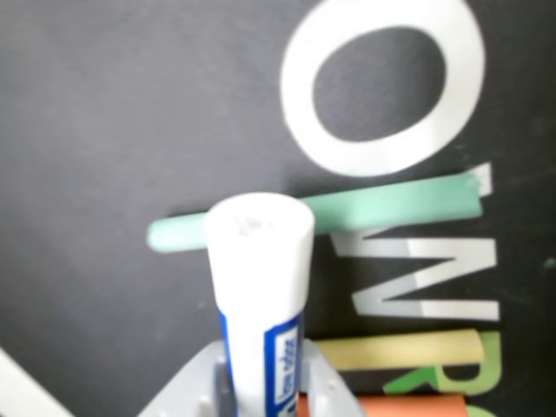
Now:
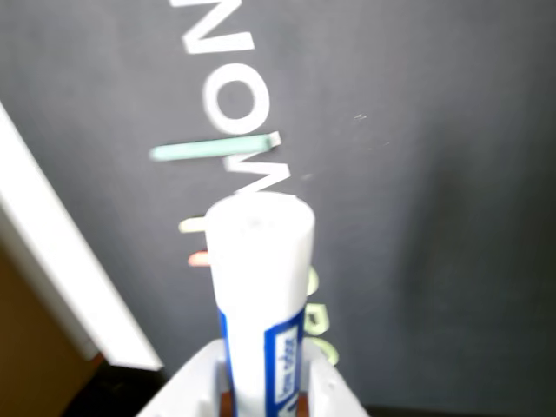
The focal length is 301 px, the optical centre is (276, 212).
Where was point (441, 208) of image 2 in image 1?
out of view
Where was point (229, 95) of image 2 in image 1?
[365, 73]
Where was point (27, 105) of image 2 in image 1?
out of view
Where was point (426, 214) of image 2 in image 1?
out of view
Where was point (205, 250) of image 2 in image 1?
hidden
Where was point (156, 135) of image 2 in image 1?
[155, 193]
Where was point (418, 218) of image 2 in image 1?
out of view
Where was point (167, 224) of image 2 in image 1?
[184, 357]
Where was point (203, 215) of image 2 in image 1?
hidden
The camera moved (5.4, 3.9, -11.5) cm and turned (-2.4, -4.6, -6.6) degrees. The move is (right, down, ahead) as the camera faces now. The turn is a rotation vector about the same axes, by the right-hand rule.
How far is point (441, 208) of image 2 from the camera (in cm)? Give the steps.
In image 1: out of view, so can't triangulate
Depth: about 17.1 cm
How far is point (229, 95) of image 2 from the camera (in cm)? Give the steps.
In image 1: (365, 73)
Lens distortion: small
Corrected for the turn = (365, 73) rotated by (2.4, 4.6, 6.6) degrees = (411, 66)
Parallax in x = 411 - 229 = 182 px
Pixels from centre = 411 - 276 = 135 px
Depth = (focal length * move right - pixels from centre * move ahead) / parallax = (301 * 5.4 - 135 * (-11.5)) / 182 = (1625.4 - (-1552.5)) / 182 = 3177.9 / 182 = 17.5 cm
